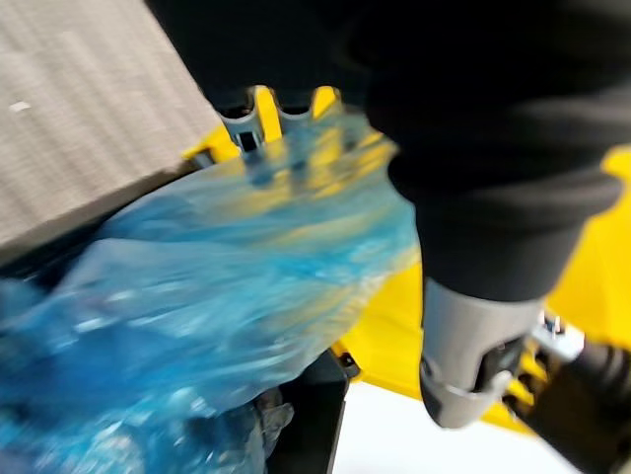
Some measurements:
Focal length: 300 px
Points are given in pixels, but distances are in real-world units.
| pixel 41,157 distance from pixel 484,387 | 68.7 centimetres. |
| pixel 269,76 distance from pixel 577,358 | 18.5 centimetres. |
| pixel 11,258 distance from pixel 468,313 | 28.4 centimetres. |
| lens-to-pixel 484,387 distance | 12.1 centimetres. |
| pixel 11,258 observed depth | 20.2 centimetres. |
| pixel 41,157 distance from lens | 49.3 centimetres. |
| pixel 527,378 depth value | 18.2 centimetres. |
